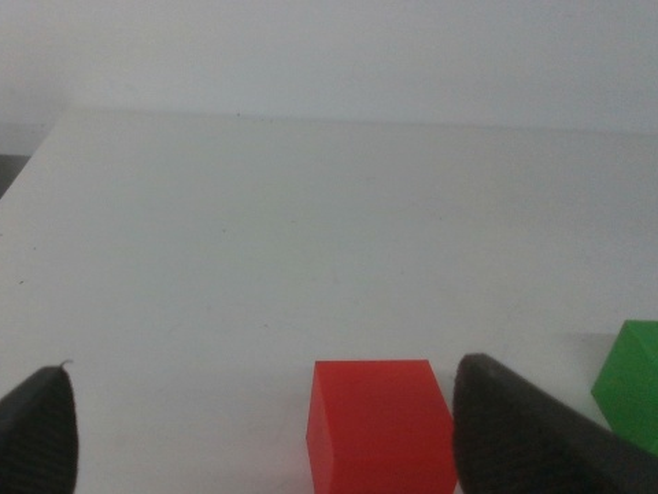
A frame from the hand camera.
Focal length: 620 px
If a strip of tape covers one side edge of the picture far enough to hide the green cube seen at 638,386 but not the red cube seen at 379,417, which edge is it on: left or right?
1: left 2: right
=> 2: right
Would a robot be mistaken if it reported that the red cube seen at 379,417 appears left of the green cube seen at 638,386 in the camera image?
1: yes 2: no
=> 2: no
